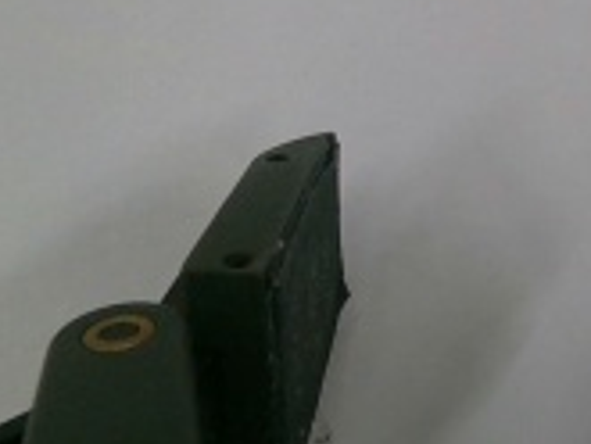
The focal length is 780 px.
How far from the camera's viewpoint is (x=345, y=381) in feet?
0.391

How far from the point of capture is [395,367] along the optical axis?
0.396 feet

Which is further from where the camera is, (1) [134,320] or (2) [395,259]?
(2) [395,259]

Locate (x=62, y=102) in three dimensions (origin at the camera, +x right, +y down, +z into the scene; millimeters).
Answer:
(-35, -19, 129)

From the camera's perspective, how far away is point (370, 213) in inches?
5.06

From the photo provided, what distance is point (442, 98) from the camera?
0.451 ft

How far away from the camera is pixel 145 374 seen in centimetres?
6.7

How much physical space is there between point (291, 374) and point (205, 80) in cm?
6.8

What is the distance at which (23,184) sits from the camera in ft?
0.406

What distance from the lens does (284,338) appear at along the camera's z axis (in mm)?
77

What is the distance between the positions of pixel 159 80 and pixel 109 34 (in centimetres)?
1.2

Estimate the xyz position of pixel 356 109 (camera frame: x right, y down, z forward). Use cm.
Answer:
(1.1, -2.0, 13.5)

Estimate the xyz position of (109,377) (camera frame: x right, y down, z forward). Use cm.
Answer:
(-1.4, 1.2, 6.7)

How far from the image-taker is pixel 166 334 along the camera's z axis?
7.1 cm

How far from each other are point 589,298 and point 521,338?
0.049 ft

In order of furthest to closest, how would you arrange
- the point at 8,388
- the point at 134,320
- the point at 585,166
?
the point at 585,166, the point at 8,388, the point at 134,320

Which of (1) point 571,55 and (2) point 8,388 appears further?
(1) point 571,55

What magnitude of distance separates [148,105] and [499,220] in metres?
0.061

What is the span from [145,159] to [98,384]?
0.066m

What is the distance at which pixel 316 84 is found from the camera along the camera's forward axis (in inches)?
5.33

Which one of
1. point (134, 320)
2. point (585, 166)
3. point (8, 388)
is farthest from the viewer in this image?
point (585, 166)
